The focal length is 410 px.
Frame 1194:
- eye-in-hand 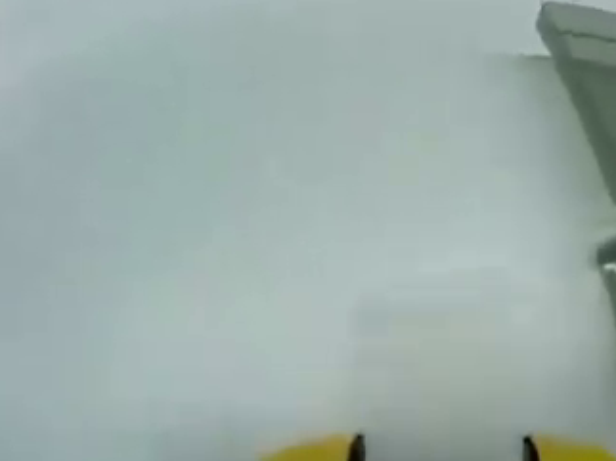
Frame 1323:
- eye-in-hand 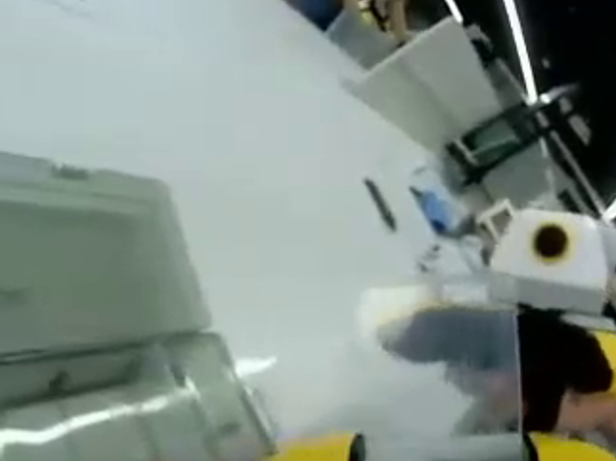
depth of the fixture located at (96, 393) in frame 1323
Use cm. 21 cm
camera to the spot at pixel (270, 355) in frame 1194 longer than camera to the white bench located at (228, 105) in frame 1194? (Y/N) N
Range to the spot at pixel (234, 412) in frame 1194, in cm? 15 cm
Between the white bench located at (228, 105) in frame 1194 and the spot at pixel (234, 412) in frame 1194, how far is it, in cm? 14 cm
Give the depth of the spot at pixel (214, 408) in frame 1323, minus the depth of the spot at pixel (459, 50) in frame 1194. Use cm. 5 cm
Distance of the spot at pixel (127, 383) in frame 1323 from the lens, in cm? 23 cm
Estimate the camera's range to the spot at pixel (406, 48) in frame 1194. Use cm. 20 cm
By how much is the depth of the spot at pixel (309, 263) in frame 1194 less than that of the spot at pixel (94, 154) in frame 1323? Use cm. 14 cm
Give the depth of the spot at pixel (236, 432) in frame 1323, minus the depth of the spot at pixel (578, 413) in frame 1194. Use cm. 10 cm
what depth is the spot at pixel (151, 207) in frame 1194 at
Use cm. 18 cm
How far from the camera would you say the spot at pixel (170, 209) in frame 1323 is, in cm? 30 cm
